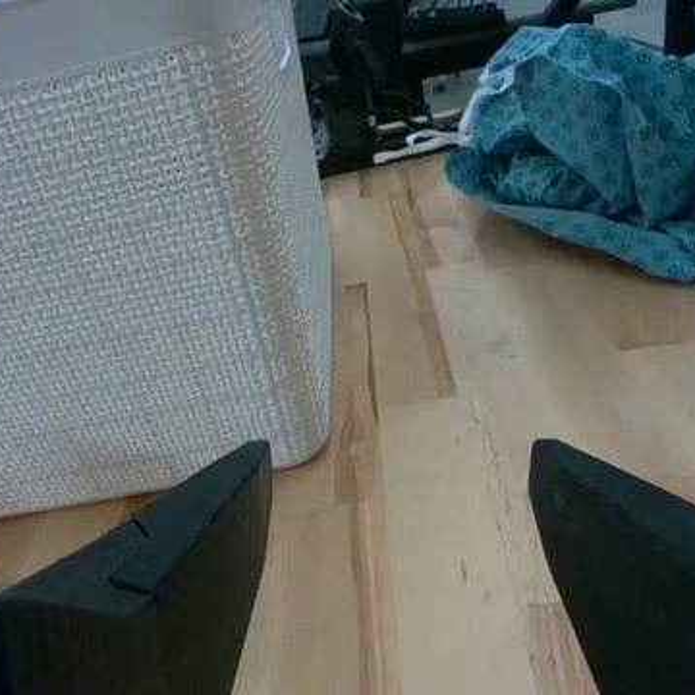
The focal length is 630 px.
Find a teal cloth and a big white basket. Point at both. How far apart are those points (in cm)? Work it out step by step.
Teal cloth: pixel (653, 153), depth ~ 37.7 cm
Big white basket: pixel (26, 244), depth ~ 25.1 cm
Difference across the image ~ 32.5 cm
Depth difference = 37.7 - 25.1 = 12.6 cm
Total distance = sqrt(difference across the image**2 + depth difference**2) = sqrt(32.5**2 + 12.6**2) = 34.9 cm
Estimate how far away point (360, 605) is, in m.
0.241
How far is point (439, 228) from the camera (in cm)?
52.7
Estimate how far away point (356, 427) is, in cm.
33.1
